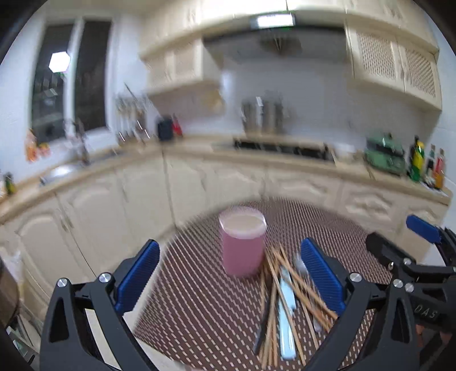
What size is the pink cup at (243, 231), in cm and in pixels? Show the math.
True size ≈ 13.7 cm
Opposite edges: (241, 207), (247, 276)
Size in the image = sqrt((247 - 241)^2 + (276 - 207)^2) = 69 px
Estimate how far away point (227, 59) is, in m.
1.273
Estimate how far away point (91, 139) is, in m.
1.143
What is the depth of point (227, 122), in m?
1.530
